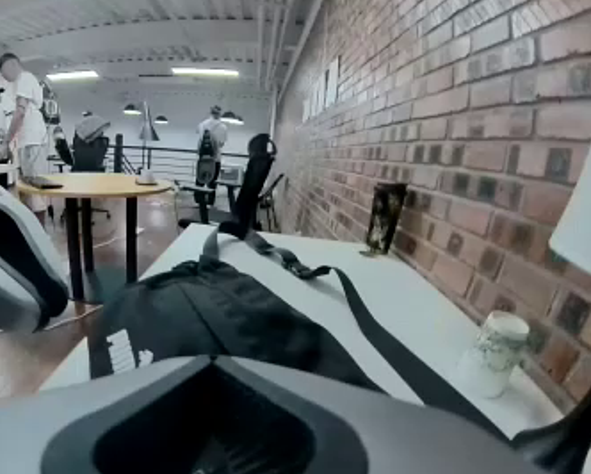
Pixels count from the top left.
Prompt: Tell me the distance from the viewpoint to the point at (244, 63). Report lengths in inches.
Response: It's about 163.5 inches away.

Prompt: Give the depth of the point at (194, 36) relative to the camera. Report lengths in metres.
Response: Its depth is about 3.325 metres.

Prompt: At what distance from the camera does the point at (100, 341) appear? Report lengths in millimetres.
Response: Maybe 224 millimetres.

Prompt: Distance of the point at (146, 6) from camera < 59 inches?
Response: No.

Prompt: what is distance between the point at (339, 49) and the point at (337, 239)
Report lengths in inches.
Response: Around 46.4 inches, point to point.

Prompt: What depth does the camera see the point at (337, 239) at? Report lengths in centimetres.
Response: Maybe 135.1 centimetres.

